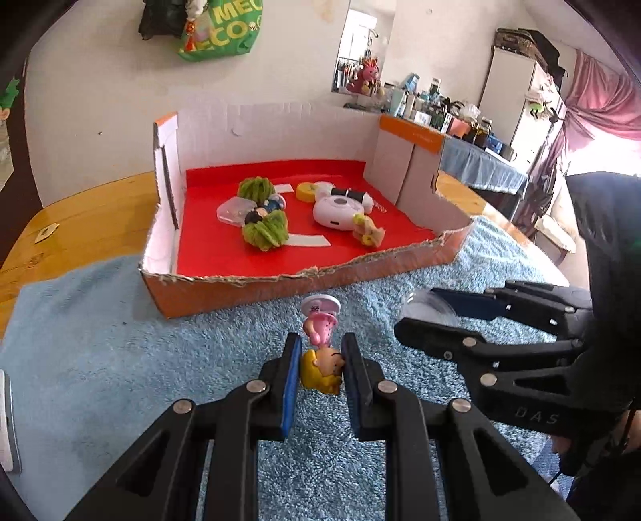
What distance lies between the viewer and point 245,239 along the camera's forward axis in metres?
0.196

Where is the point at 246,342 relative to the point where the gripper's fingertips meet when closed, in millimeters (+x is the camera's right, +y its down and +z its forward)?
(-47, 6, 16)

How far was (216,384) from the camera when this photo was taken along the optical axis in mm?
124

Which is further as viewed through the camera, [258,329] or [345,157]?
[345,157]

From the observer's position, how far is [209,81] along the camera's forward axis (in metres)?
0.769

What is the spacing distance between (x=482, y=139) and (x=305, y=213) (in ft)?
5.114

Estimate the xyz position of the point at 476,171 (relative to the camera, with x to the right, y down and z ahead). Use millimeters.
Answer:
(728, -502, 906)

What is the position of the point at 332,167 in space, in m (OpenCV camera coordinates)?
(0.016, -0.158, 0.325)

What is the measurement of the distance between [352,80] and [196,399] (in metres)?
1.494

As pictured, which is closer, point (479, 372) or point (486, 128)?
point (479, 372)

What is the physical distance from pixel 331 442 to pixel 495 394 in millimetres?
87

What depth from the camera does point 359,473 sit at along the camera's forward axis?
0.100m

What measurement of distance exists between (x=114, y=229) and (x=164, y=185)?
0.109 meters

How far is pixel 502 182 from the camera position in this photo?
3.461 ft

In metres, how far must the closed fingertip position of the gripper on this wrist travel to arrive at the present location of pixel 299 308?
0.045

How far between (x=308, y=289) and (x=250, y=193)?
13.0 centimetres

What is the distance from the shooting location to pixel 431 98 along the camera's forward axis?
1.066 metres

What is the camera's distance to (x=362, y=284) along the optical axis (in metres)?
0.194

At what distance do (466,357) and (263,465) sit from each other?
114 mm

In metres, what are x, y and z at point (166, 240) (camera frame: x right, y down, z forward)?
(-0.127, -0.031, 0.171)

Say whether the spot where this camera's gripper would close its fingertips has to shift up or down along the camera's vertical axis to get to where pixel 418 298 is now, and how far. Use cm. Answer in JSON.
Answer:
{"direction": "up", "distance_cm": 2.1}

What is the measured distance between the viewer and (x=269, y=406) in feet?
0.235

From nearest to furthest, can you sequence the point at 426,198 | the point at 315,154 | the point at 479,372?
the point at 479,372, the point at 426,198, the point at 315,154

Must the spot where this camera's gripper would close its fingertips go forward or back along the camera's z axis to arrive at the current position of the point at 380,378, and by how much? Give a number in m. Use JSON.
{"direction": "back", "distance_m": 0.046}

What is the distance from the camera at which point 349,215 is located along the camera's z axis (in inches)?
8.90

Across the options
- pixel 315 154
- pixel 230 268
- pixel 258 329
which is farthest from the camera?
pixel 315 154

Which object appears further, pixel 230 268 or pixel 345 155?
pixel 345 155
